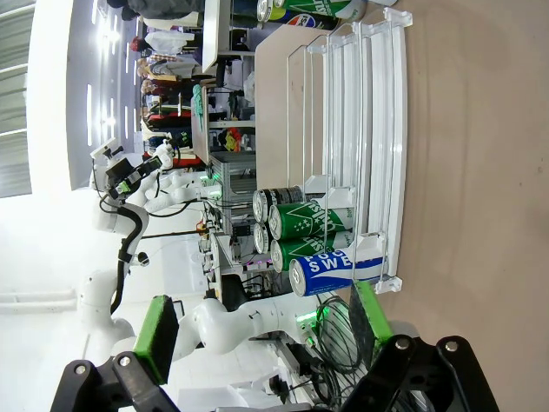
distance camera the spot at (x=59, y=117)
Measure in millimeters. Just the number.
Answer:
3289
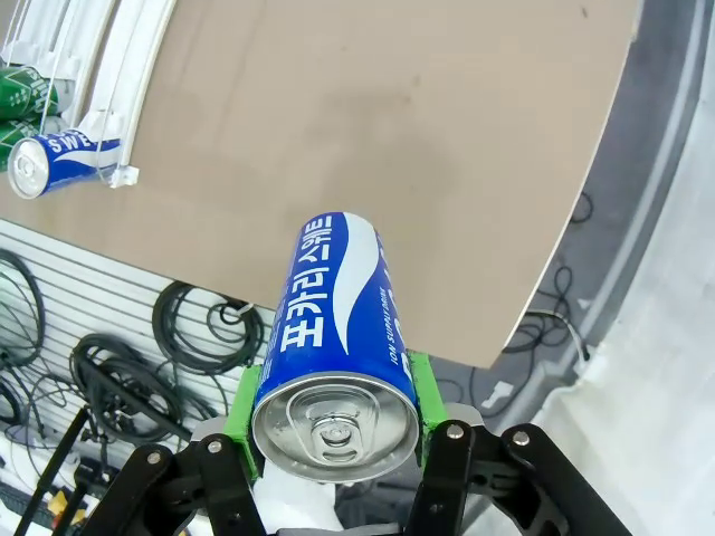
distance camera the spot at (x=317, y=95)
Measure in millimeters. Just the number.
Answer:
374
